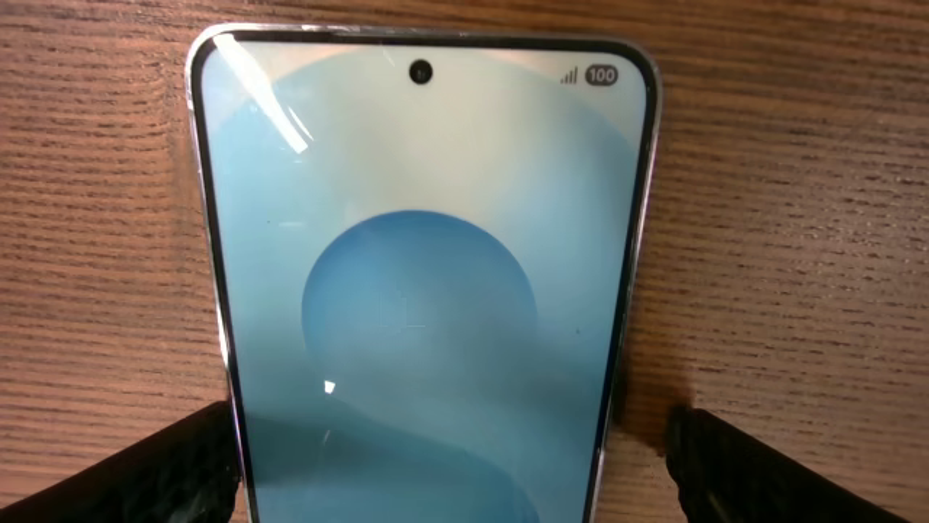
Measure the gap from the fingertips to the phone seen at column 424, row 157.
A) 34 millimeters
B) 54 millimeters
B
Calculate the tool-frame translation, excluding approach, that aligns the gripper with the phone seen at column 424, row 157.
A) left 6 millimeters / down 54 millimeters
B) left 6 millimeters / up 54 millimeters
B
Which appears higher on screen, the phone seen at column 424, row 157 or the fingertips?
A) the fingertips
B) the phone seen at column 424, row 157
B
